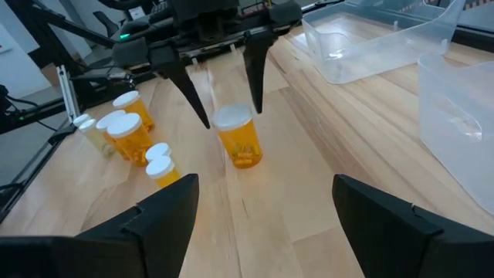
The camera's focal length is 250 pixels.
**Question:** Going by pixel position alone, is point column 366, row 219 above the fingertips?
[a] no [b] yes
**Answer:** a

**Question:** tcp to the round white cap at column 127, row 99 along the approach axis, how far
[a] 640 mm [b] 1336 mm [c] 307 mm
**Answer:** c

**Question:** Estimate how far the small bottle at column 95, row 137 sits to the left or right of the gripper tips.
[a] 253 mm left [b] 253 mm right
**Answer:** a

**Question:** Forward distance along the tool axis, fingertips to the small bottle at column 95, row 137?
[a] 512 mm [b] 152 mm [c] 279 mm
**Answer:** c

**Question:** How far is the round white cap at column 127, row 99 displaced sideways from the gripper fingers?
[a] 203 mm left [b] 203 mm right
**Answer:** a

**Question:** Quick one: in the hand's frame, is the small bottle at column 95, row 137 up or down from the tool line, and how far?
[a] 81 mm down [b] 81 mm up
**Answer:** a

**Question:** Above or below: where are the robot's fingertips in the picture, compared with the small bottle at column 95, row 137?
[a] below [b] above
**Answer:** a

